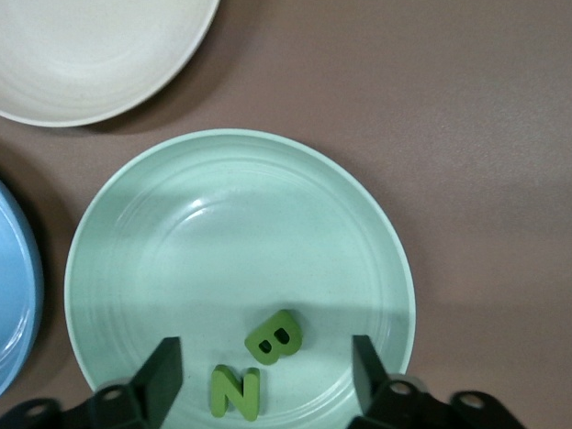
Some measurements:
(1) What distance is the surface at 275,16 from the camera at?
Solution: The surface at 275,16 sits 206 mm from the camera.
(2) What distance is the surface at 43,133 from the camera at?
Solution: The surface at 43,133 sits 232 mm from the camera.
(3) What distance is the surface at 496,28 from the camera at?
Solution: The surface at 496,28 sits 190 mm from the camera.
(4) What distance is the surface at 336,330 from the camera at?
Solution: The surface at 336,330 sits 211 mm from the camera.
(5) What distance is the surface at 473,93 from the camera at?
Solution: The surface at 473,93 sits 195 mm from the camera.
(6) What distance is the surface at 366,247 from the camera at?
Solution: The surface at 366,247 sits 196 mm from the camera.
